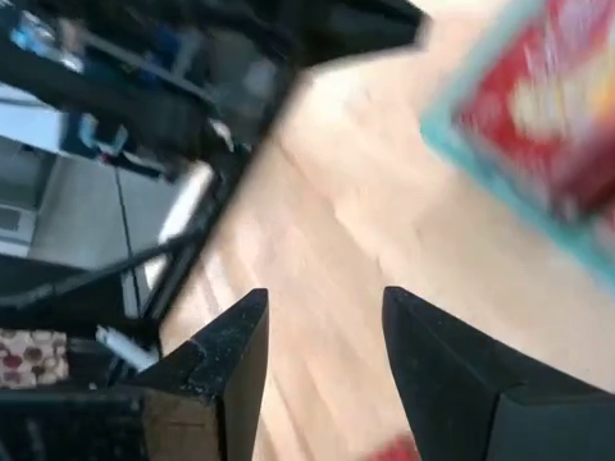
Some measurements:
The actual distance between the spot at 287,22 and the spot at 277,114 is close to 0.370m.
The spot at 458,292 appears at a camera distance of 0.337m.
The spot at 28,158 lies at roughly 4.484m from the camera.
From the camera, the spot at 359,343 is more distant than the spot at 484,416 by 0.338m.
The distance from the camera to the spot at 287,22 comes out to 0.236m.
